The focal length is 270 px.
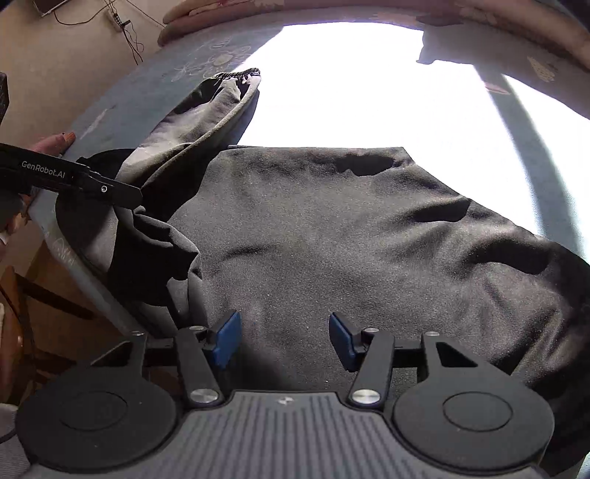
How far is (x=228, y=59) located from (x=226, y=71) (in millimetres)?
87

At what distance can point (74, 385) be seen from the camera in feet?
0.163

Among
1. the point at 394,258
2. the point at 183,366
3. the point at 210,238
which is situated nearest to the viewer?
the point at 183,366

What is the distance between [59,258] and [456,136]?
0.646 meters

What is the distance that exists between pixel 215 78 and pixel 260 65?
109 millimetres

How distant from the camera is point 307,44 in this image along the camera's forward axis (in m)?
0.476

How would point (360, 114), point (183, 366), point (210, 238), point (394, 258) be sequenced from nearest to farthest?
point (183, 366), point (394, 258), point (210, 238), point (360, 114)

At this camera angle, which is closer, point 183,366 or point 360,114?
point 183,366

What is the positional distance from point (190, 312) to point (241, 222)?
10.2cm

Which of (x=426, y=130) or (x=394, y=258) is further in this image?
(x=426, y=130)

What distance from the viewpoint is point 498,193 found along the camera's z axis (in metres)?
0.222

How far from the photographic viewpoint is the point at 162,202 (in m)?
0.313

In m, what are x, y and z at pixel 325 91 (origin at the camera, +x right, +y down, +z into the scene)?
(0.053, -0.244, 0.362)

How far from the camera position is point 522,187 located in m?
0.215

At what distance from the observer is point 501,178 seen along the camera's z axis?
0.228m

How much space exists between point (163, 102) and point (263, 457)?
64.9cm

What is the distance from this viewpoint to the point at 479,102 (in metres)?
0.285

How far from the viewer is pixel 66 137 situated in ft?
1.930

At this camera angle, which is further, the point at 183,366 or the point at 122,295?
the point at 122,295

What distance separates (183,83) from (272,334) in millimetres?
609

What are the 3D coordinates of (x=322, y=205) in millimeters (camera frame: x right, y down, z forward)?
(31, -46, 259)

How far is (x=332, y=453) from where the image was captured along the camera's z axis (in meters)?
0.042

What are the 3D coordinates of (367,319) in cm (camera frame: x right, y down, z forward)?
(5.8, 5.1, 19.9)
